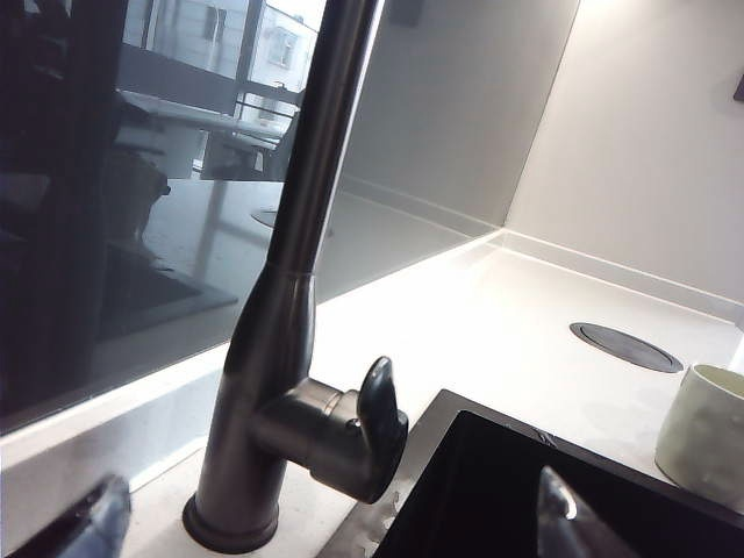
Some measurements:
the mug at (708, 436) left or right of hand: right
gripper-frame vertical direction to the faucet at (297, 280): down
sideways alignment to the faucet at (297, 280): left: 3 centimetres
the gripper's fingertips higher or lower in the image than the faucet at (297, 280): lower
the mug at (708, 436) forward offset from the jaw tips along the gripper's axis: 25 centimetres
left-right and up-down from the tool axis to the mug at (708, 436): right: 27 centimetres, then down: 24 centimetres
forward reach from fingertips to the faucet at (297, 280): 14 centimetres
